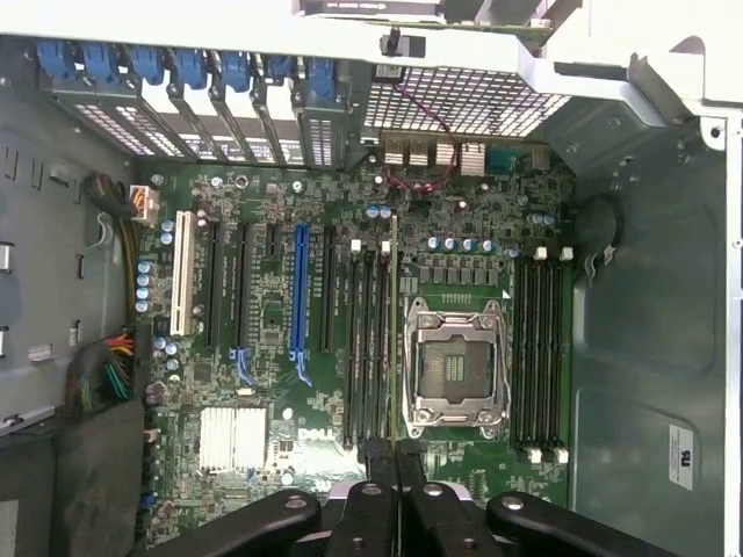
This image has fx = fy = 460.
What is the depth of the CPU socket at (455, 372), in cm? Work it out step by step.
Actual size ≈ 8.3 cm
Edges: (455, 425), (457, 312)
Apparent size = √((457 − 455)² + (425 − 312)²) = 113 px
Depth = focal length × actual size / apparent size = 460 × 8.3 / 113 = 33.8 cm
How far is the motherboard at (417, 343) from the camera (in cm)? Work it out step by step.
Actual size ≈ 30.3 cm
Edges: (153, 353), (569, 338)
Apparent size = √((569 − 153)² + (353 − 338)²) = 416 px
Depth = focal length × actual size / apparent size = 460 × 30.3 / 416 = 33.5 cm
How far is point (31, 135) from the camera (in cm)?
21.8
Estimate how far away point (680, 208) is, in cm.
23.7
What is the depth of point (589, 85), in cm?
21.5
